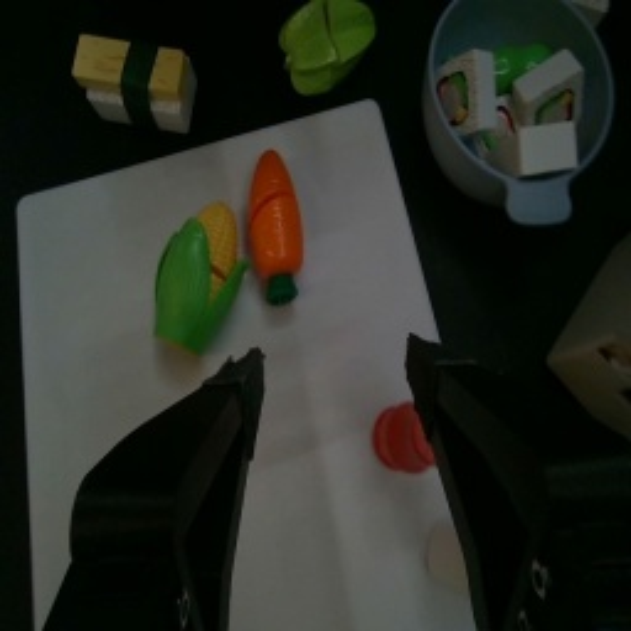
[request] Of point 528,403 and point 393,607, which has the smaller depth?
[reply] point 528,403
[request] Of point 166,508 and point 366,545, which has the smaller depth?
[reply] point 166,508
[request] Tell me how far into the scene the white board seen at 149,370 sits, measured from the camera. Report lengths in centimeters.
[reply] about 25.1 cm
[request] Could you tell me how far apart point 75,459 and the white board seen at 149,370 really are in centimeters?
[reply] about 6.0 cm
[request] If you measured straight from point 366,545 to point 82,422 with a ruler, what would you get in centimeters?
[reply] about 18.8 cm
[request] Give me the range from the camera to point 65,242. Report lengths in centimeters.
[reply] about 26.9 cm
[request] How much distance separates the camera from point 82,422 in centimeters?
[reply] about 24.5 cm
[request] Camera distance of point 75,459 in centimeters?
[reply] about 24.1 cm
